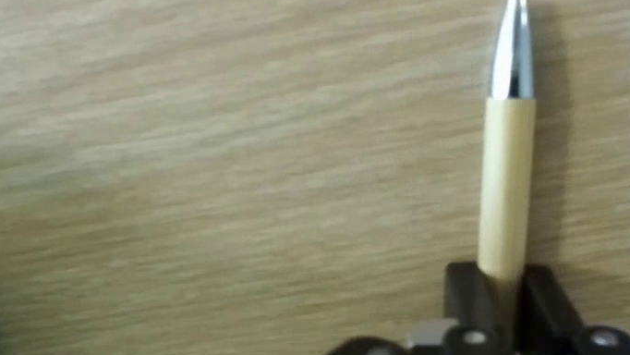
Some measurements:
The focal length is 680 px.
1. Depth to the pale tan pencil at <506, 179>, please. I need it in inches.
The depth is 6 in.
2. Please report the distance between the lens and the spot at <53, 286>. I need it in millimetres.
About 177 mm from the camera.
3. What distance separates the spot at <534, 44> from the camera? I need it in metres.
About 0.15 m.
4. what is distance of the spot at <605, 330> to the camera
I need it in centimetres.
Estimated at 12 cm.
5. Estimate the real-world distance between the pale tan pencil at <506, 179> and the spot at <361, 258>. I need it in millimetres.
Around 41 mm.
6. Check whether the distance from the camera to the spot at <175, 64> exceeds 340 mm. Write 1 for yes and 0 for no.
0
